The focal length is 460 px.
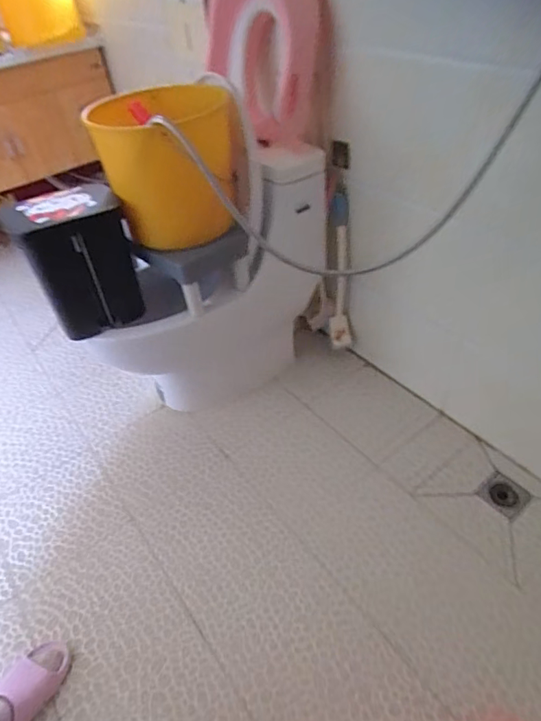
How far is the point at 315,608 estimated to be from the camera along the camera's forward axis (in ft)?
3.40

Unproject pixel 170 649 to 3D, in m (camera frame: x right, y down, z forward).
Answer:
(-0.218, 0.629, 1.002)

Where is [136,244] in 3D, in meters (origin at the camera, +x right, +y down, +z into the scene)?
(-0.330, -0.284, 1.130)

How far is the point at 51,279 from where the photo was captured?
108.9cm

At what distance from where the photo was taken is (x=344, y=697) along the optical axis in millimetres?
913

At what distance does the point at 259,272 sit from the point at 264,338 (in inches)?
9.96

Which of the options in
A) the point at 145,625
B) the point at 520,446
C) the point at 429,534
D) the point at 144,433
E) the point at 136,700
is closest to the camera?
the point at 136,700

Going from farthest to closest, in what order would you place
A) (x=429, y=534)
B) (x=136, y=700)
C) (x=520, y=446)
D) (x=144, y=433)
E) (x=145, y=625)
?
(x=144, y=433)
(x=520, y=446)
(x=429, y=534)
(x=145, y=625)
(x=136, y=700)

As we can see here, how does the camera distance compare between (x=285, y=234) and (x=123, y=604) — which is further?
(x=285, y=234)

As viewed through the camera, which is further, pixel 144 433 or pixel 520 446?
pixel 144 433

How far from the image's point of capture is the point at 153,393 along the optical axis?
157.2 cm

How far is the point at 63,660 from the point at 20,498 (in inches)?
19.55

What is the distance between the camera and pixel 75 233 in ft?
3.28

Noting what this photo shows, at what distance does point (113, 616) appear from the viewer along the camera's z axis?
1.06 meters

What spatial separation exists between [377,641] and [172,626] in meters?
0.45

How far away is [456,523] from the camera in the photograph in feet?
3.83

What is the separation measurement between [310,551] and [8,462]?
95.9 cm

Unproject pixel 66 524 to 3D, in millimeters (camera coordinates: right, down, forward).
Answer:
(-548, 442, 1237)

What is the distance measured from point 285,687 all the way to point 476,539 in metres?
0.56

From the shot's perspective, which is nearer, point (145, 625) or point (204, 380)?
point (145, 625)

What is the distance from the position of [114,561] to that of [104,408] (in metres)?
0.54

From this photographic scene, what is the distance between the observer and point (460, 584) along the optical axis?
1.05 m

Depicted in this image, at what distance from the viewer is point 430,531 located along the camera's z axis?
3.775 feet
